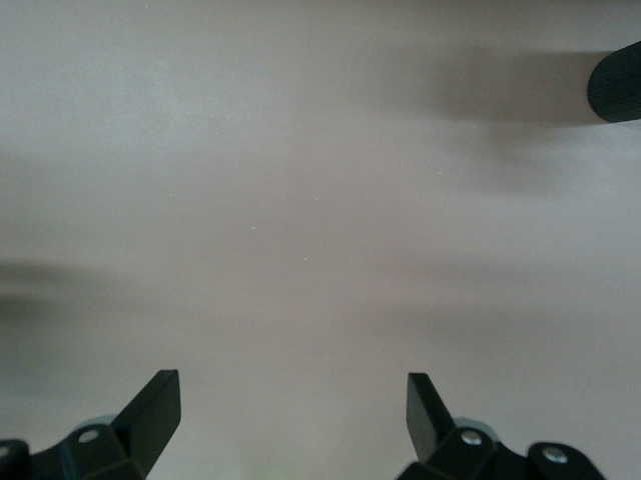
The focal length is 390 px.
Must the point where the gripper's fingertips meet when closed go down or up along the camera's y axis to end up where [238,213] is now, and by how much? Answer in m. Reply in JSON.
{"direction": "up", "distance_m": 0.101}

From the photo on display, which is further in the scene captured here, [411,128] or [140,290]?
[140,290]

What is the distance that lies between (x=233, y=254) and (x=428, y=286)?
30.0cm

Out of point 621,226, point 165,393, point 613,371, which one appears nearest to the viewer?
point 165,393

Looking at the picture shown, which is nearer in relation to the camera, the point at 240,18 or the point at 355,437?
the point at 240,18

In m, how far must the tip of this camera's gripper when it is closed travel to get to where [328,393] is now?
0.50

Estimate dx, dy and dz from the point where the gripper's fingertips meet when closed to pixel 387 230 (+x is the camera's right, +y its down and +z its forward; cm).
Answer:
(10.6, -7.6, 41.3)

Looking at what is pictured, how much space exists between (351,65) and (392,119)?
0.305ft

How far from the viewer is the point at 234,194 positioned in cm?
56.9

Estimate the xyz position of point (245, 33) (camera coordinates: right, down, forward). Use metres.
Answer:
(-0.105, -0.285, 0.526)

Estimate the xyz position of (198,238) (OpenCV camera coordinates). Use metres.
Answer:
(-0.187, -0.005, 0.582)

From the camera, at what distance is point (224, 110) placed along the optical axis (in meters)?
0.55

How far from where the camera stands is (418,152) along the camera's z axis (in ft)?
1.82

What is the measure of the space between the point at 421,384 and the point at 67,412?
0.73m

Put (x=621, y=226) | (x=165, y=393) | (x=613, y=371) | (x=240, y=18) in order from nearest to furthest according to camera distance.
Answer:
(x=165, y=393) < (x=240, y=18) < (x=621, y=226) < (x=613, y=371)

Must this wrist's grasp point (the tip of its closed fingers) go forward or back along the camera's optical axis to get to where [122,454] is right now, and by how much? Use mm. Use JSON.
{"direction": "back", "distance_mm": 57}

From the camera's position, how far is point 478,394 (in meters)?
0.63

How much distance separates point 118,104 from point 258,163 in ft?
0.70

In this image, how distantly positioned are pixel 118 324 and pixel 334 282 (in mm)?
348

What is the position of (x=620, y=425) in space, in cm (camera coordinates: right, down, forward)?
(49.1, 30.4, 63.5)

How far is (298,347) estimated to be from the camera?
2.018 ft

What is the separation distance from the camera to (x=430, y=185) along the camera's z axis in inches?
22.17

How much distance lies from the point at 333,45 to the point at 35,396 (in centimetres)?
72.8

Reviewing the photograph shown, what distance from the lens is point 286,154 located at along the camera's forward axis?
1.828 feet

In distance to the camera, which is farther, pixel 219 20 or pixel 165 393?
pixel 219 20

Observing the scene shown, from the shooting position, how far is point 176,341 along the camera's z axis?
2.020 ft

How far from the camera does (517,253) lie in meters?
0.58
